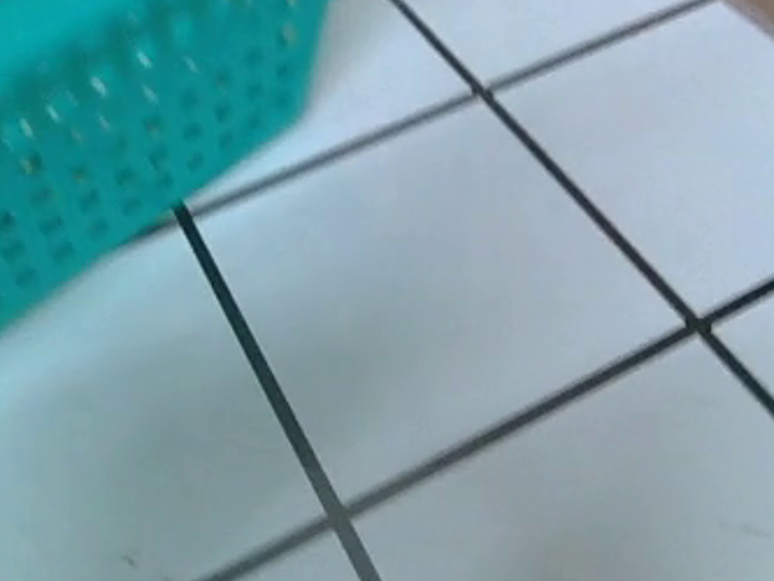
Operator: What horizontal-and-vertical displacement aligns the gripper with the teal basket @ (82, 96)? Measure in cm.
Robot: left by 6.1 cm and up by 0.6 cm
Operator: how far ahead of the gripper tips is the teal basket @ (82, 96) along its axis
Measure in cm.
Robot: 11.3 cm
